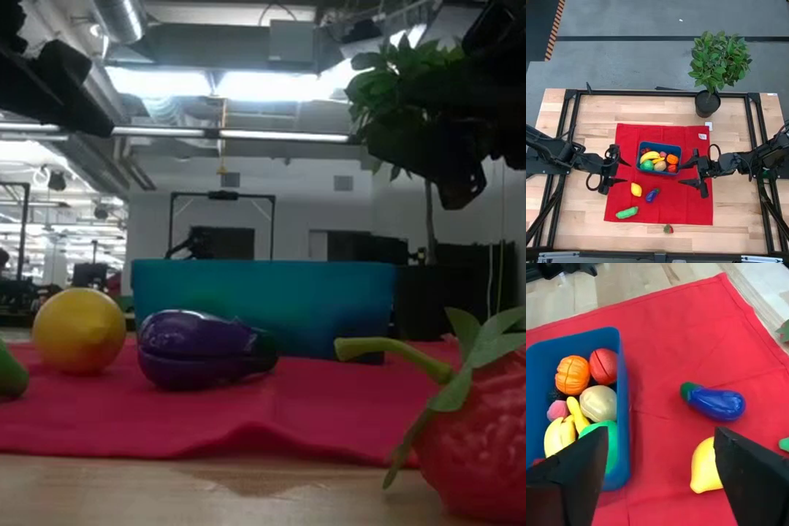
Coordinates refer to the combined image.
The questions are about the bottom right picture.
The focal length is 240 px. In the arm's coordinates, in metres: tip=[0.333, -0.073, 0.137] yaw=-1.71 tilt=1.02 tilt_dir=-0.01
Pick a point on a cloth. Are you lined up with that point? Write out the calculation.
Cloth: pixel (660, 446)
Where the gripper would land, going straight down: (683, 507)
Error right in the image ~ -0.018 m
Error up in the image ~ 0.062 m
Image right, in the arm's axes = (cos(yaw), sin(yaw)) = (cos(-1.71), sin(-1.71)) = (-0.139, -0.990)
Image up, in the arm's axes = (-sin(yaw), cos(yaw)) = (0.990, -0.139)
Move = error right * image right + error up * image up = -0.018 * (-0.139, -0.990) + 0.062 * (0.990, -0.139) = (0.064, 0.009) m
New position = tip + move = (0.333, -0.073) + (0.064, 0.009) = (0.397, -0.064) m
Length of the move = sqrt(0.064**2 + 0.009**2) = 0.065 m
Lined up (within 0.02 m)? 0.065 >= 0.02, so no
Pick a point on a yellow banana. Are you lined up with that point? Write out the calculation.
Yellow banana: pixel (559, 437)
Where the gripper would land, going straight down: (683, 507)
Error right in the image ~ -0.122 m
Error up in the image ~ 0.069 m
Image right, in the arm's axes = (cos(yaw), sin(yaw)) = (cos(-1.71), sin(-1.71)) = (-0.139, -0.990)
Image up, in the arm's axes = (-sin(yaw), cos(yaw)) = (0.990, -0.139)
Move = error right * image right + error up * image up = -0.122 * (-0.139, -0.990) + 0.069 * (0.990, -0.139) = (0.085, 0.111) m
New position = tip + move = (0.333, -0.073) + (0.085, 0.111) = (0.418, 0.038) m
Length of the move = sqrt(0.085**2 + 0.111**2) = 0.140 m
Lined up (within 0.02 m)? 0.140 >= 0.02, so no
